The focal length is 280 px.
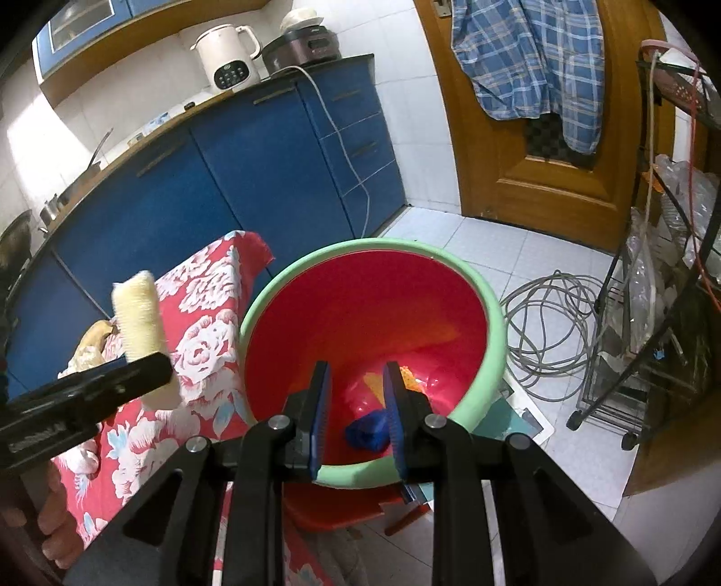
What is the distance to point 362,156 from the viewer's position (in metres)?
0.995

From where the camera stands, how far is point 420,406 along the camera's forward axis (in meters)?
0.088

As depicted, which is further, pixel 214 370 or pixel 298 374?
pixel 298 374

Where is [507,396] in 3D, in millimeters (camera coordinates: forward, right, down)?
(360, 228, 150)

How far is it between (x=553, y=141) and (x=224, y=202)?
3.457ft

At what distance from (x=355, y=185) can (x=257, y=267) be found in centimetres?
69.2

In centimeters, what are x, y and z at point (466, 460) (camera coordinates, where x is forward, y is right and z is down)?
(6.0, 2.8, 4.2)

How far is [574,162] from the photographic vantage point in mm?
634

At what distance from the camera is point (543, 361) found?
62.3 cm

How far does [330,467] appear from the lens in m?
0.150

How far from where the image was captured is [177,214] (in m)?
0.584

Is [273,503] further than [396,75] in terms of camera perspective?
No

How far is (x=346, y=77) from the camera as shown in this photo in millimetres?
793

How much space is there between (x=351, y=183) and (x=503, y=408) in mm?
921

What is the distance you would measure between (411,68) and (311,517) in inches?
48.36

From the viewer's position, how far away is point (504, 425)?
0.331m

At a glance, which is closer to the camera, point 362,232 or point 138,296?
point 138,296

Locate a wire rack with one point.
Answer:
[654,316]

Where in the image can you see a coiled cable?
(548,325)
